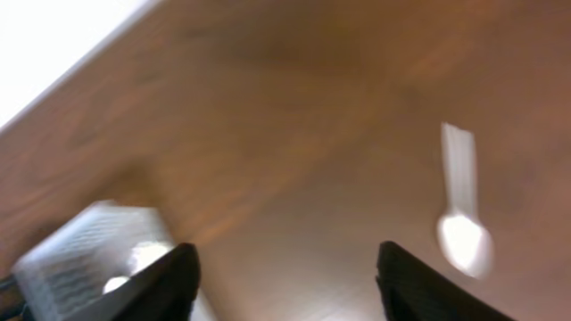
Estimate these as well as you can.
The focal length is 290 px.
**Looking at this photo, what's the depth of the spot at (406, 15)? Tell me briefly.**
Its depth is about 37.5 cm.

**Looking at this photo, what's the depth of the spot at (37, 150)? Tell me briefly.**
Its depth is about 44.7 cm.

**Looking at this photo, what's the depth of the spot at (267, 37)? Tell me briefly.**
Its depth is about 40.4 cm.

